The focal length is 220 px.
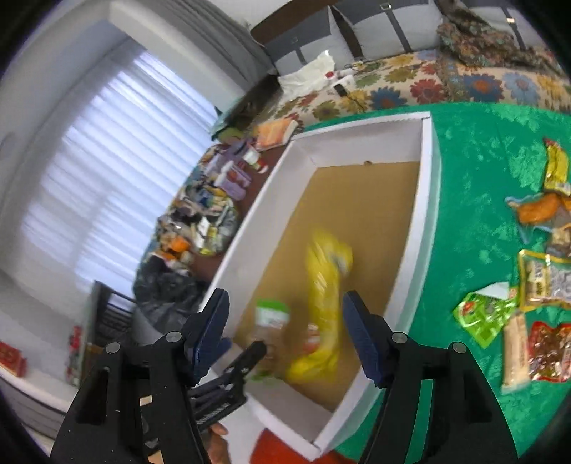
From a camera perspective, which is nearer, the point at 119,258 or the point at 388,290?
the point at 388,290

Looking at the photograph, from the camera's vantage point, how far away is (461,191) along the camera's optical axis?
26.2 centimetres

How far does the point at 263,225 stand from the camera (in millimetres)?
440

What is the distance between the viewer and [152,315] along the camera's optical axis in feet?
1.96

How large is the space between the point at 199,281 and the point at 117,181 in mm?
2405

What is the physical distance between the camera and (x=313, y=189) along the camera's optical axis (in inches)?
19.21

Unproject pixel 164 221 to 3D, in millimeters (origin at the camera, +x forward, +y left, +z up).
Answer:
(1145, 686, 87)

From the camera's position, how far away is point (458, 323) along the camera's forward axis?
193 mm

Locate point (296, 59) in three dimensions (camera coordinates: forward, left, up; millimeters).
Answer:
(1043, -85, 1105)

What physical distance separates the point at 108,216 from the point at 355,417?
2.85 m

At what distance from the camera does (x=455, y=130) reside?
1.008 feet

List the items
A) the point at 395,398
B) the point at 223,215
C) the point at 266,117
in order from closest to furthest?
the point at 395,398 → the point at 223,215 → the point at 266,117

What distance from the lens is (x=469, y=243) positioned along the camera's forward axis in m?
0.23

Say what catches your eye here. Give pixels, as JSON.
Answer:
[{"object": "green tablecloth", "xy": [474, 171]}, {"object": "yellow pouch", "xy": [323, 306]}]

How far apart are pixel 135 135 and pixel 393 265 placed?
9.948 feet

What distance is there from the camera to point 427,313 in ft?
0.75

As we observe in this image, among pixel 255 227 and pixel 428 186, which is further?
pixel 255 227

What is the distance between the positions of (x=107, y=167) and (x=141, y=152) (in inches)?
19.51
